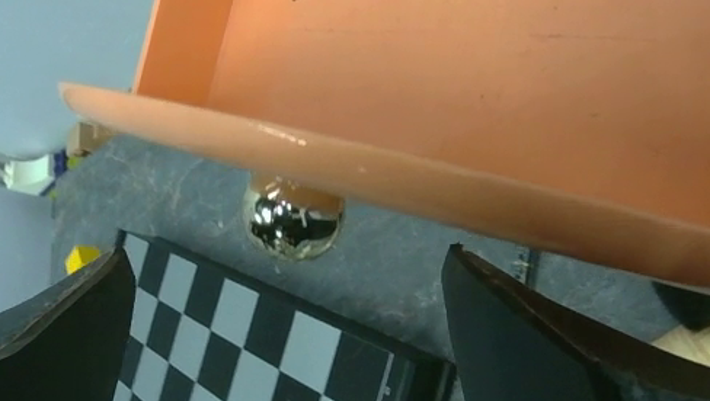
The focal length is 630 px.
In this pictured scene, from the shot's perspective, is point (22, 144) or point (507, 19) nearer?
point (507, 19)

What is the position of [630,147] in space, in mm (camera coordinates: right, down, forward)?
(56, -11, 135)

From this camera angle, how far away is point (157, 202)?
0.552 meters

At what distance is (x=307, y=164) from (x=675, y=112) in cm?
8.2

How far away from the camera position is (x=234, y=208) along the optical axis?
47.8cm

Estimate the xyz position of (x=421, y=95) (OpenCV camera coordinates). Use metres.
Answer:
(0.017, -0.028, 0.167)

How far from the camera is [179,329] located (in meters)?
0.428

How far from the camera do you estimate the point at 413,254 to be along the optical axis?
0.363m

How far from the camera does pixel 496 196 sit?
85mm

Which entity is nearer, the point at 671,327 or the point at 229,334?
the point at 671,327

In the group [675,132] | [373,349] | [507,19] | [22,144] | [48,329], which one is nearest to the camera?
[48,329]

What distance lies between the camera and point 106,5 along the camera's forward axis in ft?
1.658

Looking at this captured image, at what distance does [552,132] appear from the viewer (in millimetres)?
145

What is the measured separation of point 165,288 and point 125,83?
26.4cm

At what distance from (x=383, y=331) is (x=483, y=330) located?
247 mm

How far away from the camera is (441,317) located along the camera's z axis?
1.122 feet

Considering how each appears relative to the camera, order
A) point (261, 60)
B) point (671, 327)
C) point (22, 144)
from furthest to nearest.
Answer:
point (22, 144), point (671, 327), point (261, 60)

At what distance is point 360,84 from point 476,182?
0.101 meters

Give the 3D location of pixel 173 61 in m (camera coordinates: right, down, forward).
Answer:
(-0.062, -0.047, 0.209)

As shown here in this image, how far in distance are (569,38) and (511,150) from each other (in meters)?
0.028

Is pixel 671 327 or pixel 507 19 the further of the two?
pixel 671 327

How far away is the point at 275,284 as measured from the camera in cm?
43.1

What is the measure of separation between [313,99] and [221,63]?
49 millimetres
